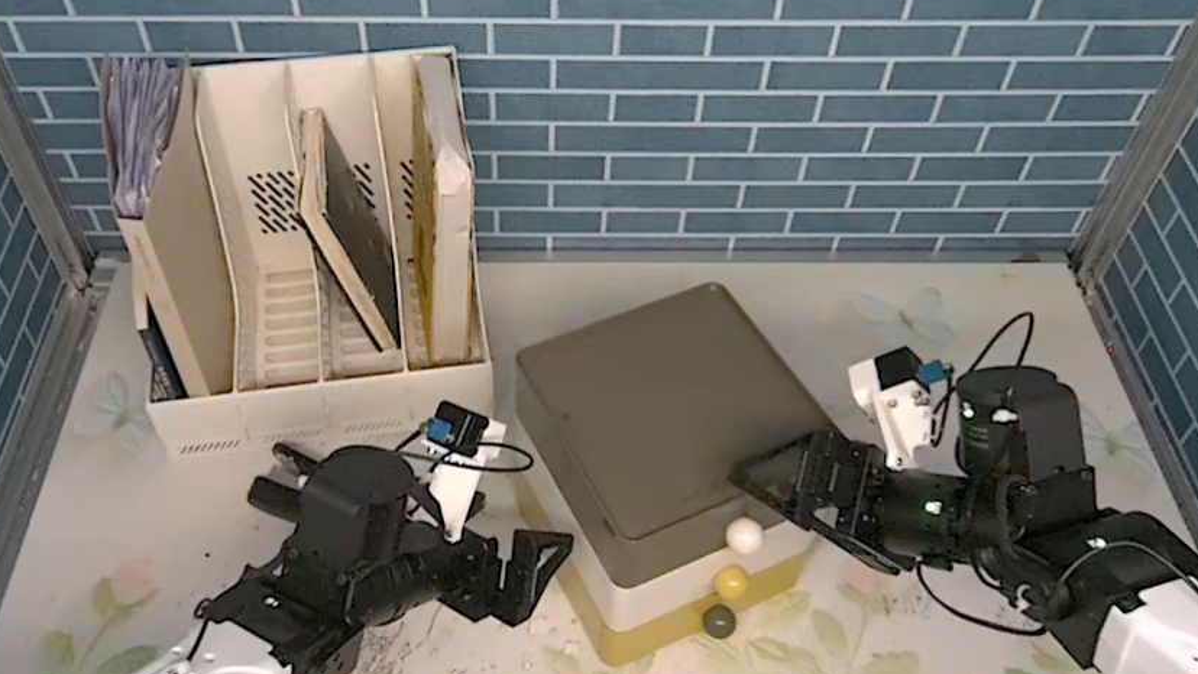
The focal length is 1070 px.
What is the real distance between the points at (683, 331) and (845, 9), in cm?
38.2
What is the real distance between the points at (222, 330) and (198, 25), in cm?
29.8
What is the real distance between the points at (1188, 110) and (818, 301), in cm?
41.5
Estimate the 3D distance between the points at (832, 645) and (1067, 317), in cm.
52.7
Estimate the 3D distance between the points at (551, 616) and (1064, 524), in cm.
46.6
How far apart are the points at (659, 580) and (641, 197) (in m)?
0.525
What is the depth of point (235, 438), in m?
1.052
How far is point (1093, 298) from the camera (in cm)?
127.4
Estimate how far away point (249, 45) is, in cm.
105.4
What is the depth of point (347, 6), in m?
1.022
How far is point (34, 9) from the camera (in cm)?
101.8
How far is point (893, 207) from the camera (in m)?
1.222
